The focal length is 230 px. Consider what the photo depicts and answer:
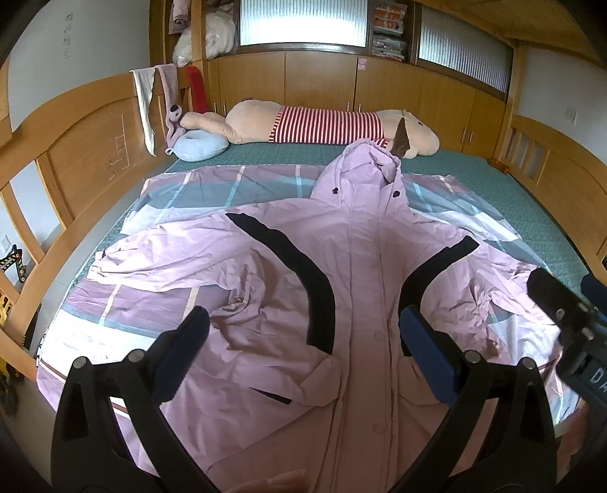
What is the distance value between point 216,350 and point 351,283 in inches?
10.33

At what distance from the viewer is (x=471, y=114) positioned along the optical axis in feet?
3.289

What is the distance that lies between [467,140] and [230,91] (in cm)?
147.5

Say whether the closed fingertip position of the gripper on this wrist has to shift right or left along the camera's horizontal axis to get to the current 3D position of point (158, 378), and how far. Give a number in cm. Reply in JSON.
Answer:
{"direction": "left", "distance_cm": 4.8}

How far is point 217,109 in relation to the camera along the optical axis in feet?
3.747

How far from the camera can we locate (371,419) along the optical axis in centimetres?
22.8

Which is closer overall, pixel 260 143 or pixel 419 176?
pixel 419 176

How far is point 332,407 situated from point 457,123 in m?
1.545

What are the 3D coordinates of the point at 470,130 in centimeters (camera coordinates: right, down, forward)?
(106.3, -70.9, 107.2)

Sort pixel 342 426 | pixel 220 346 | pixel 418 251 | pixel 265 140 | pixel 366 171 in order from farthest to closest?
pixel 265 140
pixel 366 171
pixel 418 251
pixel 220 346
pixel 342 426

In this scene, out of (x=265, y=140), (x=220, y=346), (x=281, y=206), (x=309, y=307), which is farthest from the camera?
(x=265, y=140)

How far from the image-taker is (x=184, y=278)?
0.403 metres

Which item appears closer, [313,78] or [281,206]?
[281,206]

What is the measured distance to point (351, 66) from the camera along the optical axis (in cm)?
95.6

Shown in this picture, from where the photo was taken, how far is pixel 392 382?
0.265 metres

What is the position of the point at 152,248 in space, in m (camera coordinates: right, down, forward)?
(-0.347, 0.015, 0.454)

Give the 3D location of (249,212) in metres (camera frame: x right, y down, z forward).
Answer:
(-0.130, -0.072, 0.546)

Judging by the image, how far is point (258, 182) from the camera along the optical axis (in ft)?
2.394

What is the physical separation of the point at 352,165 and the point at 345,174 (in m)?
0.048

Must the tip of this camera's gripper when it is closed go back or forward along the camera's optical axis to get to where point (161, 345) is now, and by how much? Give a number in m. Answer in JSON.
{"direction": "back", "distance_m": 0.061}

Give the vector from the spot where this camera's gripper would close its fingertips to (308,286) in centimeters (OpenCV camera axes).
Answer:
(0.9, 4.5, 28.0)

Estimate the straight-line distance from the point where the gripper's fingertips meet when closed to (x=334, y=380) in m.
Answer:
0.208

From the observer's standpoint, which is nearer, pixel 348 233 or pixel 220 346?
pixel 220 346

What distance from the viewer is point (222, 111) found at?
1.151m

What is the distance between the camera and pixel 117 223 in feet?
1.884

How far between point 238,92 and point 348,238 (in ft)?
3.655

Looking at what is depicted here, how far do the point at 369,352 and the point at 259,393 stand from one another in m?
0.168
